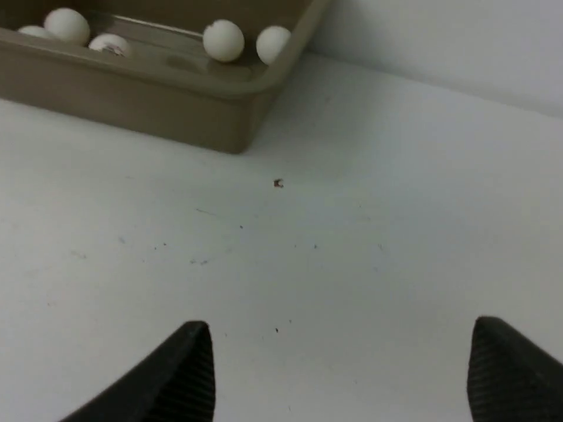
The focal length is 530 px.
Q1. how far is it the spot at [290, 241] to the bin at [115, 99]
A rough figure will do. Use a full sentence.
A1. The actual distance between the spot at [290, 241] and the bin at [115, 99] is close to 7 inches.

Q2. how far is it the spot at [55, 221] to the spot at [180, 302]
A rough figure will do. Use a full sentence.
A2. The actual distance between the spot at [55, 221] and the spot at [180, 302] is close to 5 inches.

Q3. how far is it the spot at [10, 356] to the spot at [353, 48]
A rough figure will do. Use a full sentence.
A3. The actual distance between the spot at [10, 356] and the spot at [353, 48] is close to 17 inches.

Q4. how far is it the spot at [200, 240] to the spot at [299, 225]
A rough figure will do. Use a full sentence.
A4. The actual distance between the spot at [200, 240] and the spot at [299, 225] is close to 3 inches.

Q5. Are the camera and the bin at [115, 99] separated by more than 10 inches? Answer yes or no.
A5. Yes.

Q6. Please tell me the depth of the spot at [180, 302] as seen from the camera. A rough figure will do. Use a full sentence.
A6. From the viewpoint of this photo, the spot at [180, 302] is 15 inches away.

Q7. For my depth test, please say which of the spot at [353, 48] and the spot at [290, 241] is the farther object. Use a full sentence.
A7. Between the spot at [353, 48] and the spot at [290, 241], the object deeper in the scene is the spot at [353, 48].

